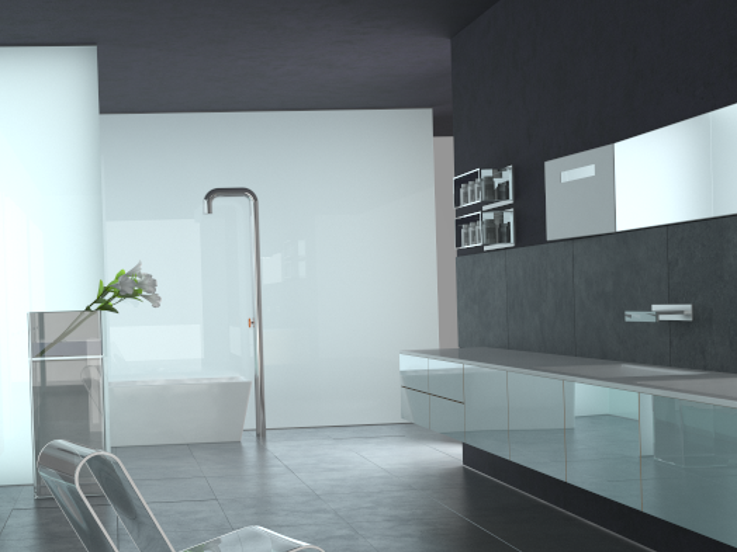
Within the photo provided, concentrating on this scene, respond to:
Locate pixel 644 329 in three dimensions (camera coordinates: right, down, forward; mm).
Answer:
(1574, 311, 7362)

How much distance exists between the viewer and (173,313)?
47.6 feet

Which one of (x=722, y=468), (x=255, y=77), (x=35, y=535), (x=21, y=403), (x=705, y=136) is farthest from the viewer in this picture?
(x=255, y=77)

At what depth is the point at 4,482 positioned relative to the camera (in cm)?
1038

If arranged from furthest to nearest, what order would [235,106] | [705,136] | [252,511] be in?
[235,106], [252,511], [705,136]

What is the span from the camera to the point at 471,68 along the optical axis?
10.7 metres

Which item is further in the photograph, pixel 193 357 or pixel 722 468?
pixel 193 357

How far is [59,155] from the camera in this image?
10.6 metres

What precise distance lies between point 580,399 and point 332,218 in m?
8.78

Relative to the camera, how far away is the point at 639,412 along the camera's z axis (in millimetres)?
5680

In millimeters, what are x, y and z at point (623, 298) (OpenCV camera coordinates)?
(1511, 139, 7648)

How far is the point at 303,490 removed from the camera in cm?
986

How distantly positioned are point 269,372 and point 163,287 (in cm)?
161

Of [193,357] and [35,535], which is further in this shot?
[193,357]

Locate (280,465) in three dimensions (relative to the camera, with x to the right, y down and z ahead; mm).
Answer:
(-808, 1749, 11408)

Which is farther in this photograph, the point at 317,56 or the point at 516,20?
the point at 317,56

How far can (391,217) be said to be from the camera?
15.1 meters

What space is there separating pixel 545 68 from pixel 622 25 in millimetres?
1331

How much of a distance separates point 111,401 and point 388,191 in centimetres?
424

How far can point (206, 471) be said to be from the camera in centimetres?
1112

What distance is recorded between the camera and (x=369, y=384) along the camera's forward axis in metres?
15.0

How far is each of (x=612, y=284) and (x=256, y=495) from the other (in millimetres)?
3431

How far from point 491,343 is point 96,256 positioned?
11.2 ft
